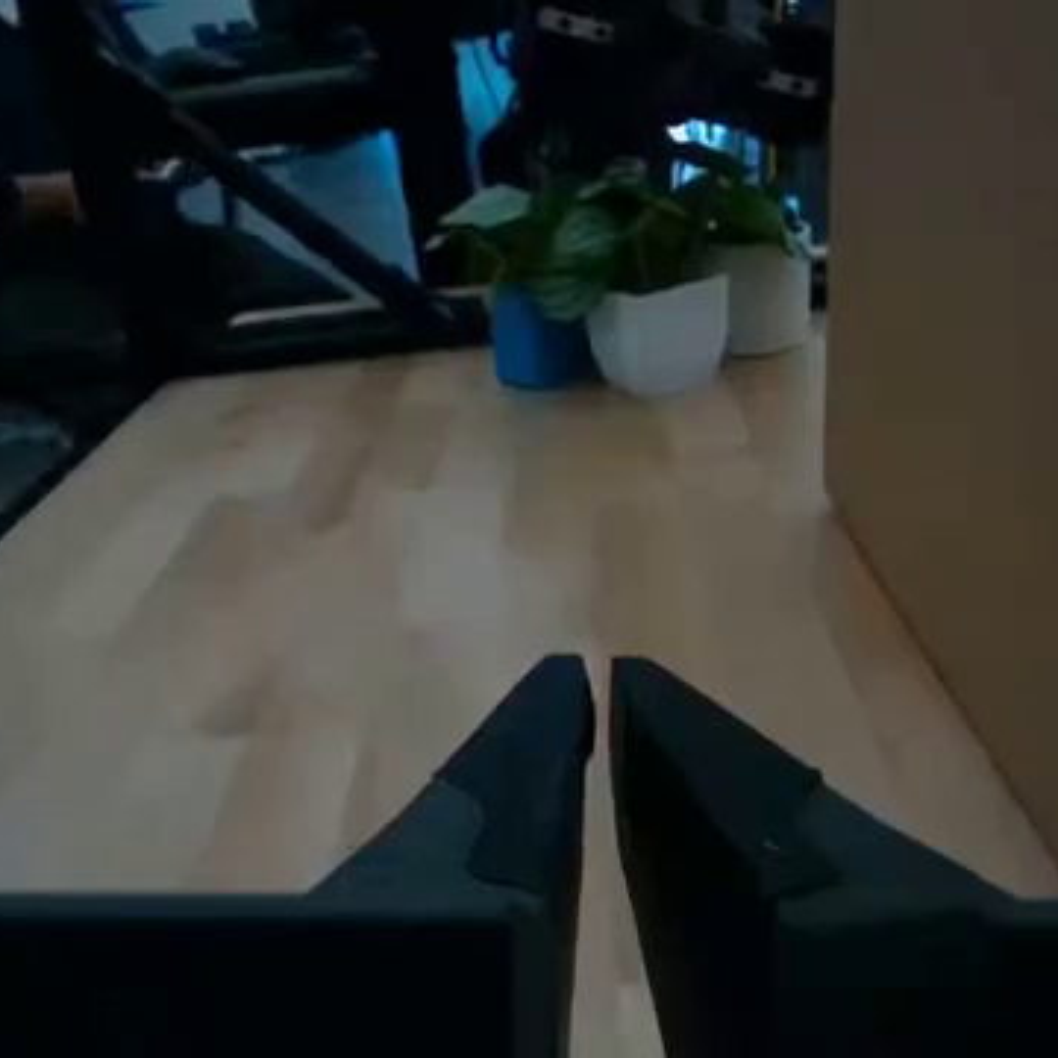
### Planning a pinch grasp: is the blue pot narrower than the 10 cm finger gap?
yes

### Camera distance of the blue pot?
61.4 cm

